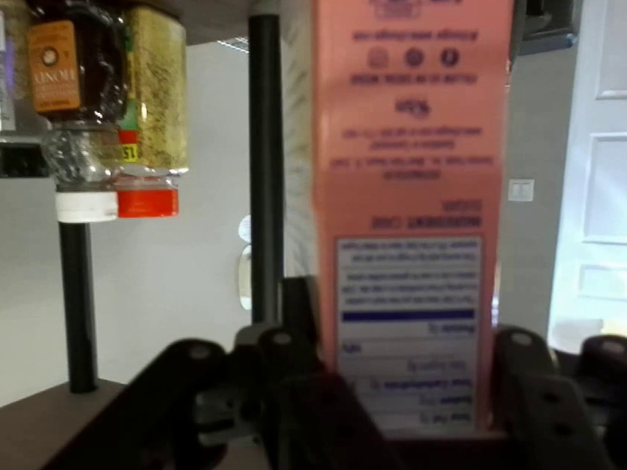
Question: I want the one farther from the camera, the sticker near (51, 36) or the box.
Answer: sticker

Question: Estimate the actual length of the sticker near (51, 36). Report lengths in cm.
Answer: 5.2

